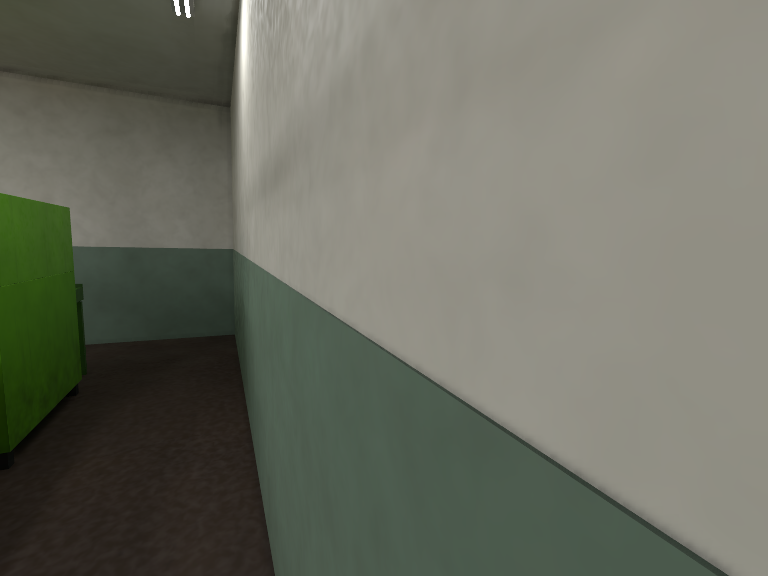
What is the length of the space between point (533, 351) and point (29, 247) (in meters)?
2.906

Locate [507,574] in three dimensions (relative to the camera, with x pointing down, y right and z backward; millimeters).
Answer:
(177, 76, -230)

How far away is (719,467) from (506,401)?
4.28 inches

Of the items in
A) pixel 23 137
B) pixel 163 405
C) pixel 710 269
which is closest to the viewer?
pixel 710 269

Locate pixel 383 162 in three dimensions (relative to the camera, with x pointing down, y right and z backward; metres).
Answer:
(-0.134, -0.001, -0.396)

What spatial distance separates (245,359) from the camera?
2763 millimetres

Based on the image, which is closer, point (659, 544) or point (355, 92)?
point (659, 544)

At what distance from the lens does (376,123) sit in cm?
41.1

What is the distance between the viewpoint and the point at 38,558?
55.27 inches

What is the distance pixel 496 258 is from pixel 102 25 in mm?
3921

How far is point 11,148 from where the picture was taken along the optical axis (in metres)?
3.748

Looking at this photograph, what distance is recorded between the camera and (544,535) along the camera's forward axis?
0.202 metres

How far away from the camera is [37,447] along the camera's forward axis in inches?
84.11

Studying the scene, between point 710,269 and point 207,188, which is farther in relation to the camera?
point 207,188

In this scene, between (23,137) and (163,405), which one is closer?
(163,405)

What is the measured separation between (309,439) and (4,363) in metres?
2.097

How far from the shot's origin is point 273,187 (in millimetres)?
1183

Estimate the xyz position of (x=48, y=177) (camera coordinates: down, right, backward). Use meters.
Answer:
(-1.156, -3.510, -3.889)

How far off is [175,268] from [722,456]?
5061mm

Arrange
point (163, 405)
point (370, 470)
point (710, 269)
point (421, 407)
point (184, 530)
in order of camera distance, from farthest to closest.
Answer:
point (163, 405) > point (184, 530) > point (370, 470) > point (421, 407) > point (710, 269)

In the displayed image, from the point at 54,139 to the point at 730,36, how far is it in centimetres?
536.4

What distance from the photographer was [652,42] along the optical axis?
15.0 cm

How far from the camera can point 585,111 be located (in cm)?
17.8
